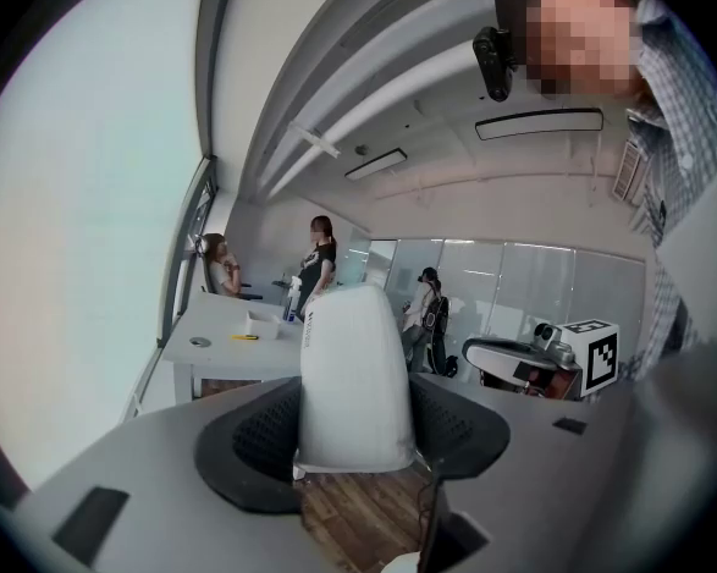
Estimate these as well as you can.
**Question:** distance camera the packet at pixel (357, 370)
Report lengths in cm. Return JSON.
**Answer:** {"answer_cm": 8.0}

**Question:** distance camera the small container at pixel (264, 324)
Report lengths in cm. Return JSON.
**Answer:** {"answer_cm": 64.5}

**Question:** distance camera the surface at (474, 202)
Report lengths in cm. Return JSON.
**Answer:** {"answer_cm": 286.8}

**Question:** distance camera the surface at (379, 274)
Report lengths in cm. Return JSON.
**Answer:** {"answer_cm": 441.2}

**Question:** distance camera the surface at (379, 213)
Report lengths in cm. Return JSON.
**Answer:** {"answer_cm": 476.3}

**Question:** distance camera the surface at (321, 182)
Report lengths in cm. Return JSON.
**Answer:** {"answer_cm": 381.1}

